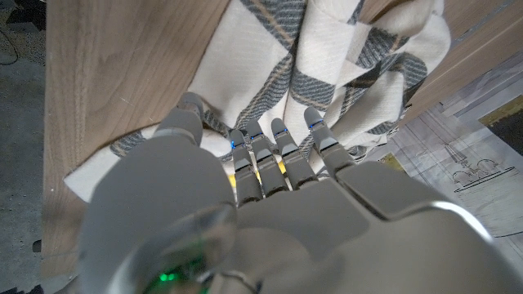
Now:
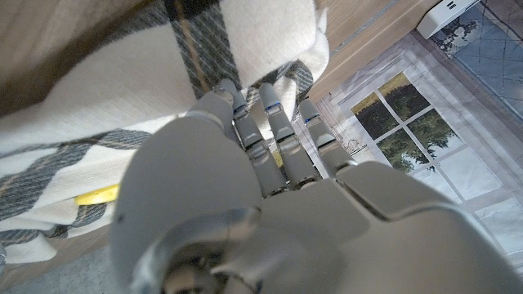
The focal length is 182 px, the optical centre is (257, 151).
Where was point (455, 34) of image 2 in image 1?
out of view
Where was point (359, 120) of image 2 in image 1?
[496, 133]
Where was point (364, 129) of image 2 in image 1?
[507, 145]
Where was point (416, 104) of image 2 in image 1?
out of view
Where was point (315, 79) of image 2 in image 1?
[429, 70]
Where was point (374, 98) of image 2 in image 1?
[522, 103]
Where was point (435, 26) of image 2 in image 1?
out of view
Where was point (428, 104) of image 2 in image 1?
out of view
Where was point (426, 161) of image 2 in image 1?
out of view
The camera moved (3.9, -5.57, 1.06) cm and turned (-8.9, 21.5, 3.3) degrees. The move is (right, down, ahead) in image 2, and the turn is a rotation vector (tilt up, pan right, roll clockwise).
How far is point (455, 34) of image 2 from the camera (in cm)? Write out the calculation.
Same point in image 1: out of view, so can't triangulate
Estimated depth ~ 50.7 cm
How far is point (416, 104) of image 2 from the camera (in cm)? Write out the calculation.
Same point in image 1: out of view, so can't triangulate
Estimated depth ~ 53.1 cm
